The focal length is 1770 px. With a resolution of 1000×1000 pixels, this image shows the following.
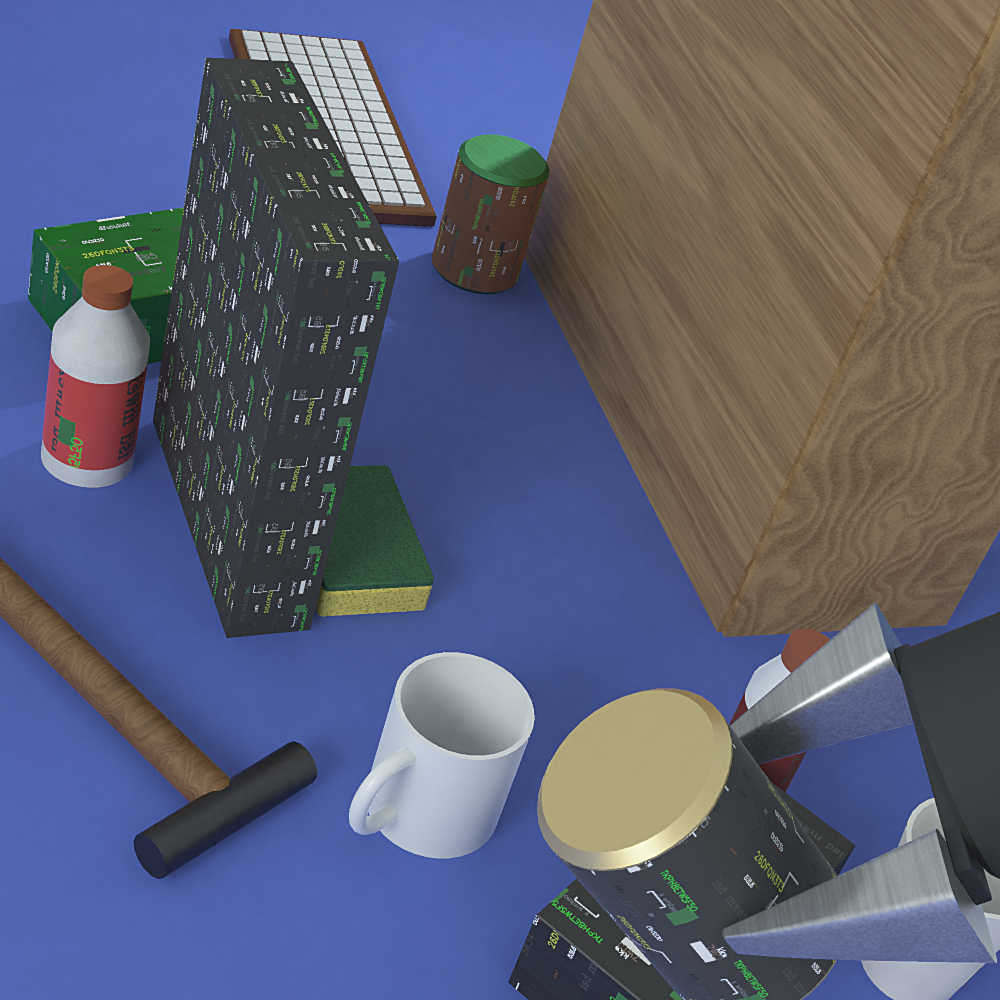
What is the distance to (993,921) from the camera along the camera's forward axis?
931mm

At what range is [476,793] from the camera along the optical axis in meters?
0.969

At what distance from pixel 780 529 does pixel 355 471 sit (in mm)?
286

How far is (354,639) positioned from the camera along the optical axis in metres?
1.116

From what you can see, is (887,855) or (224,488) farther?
(224,488)

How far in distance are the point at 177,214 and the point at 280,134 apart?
0.333 meters

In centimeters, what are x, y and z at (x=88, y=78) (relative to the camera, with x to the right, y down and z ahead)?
(-36.2, -37.0, 155.7)

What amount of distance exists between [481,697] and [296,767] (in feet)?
0.371

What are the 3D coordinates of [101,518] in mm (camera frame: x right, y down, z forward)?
(-257, 12, 1144)

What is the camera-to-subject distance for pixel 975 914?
566 mm

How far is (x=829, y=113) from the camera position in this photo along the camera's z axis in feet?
3.483

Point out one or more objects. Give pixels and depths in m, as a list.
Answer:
- mug (438,781): 0.960 m
- can (681,841): 0.574 m

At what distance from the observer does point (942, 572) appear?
1.224 metres

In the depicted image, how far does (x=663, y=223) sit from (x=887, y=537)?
0.277 metres

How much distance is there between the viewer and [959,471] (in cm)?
115.4

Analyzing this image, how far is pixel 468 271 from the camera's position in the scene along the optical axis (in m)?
1.429

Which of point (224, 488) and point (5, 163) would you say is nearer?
point (224, 488)

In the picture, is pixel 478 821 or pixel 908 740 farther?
pixel 908 740
